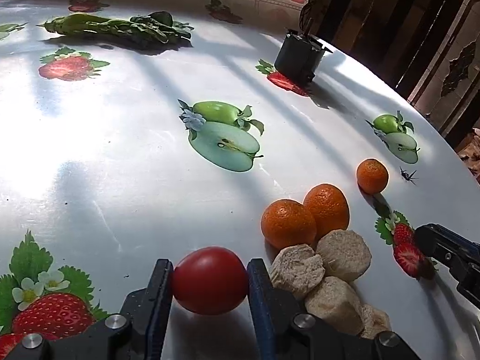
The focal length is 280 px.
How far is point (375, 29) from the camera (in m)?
1.001
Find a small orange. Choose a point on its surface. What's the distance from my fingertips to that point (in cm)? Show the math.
Where the fingertips would meet: at (209, 266), depth: about 13.1 cm
Small orange: at (286, 224), depth: about 15.0 cm
Ahead = object depth - fingertip depth = 15.0 - 13.1 = 1.9 cm
Right of the fingertips: about 4.2 cm
Down from the fingertips: about -1.8 cm
Straight-line distance = sqrt(ahead^2 + right^2 + down^2) = sqrt(1.9^2 + 4.2^2 + (-1.8)^2) = 4.9 cm
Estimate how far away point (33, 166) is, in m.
0.156
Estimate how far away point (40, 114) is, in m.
0.188
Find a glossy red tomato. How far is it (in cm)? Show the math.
Location: (210, 280)
Opposite edges: (204, 247), (214, 314)
Size in the image = sqrt((214 - 204)^2 + (314 - 247)^2) = 68 px
Physical size: about 2.8 cm
Depth = focal length * physical size / size in the image = 280 * 2.8 / 68 = 11.5 cm
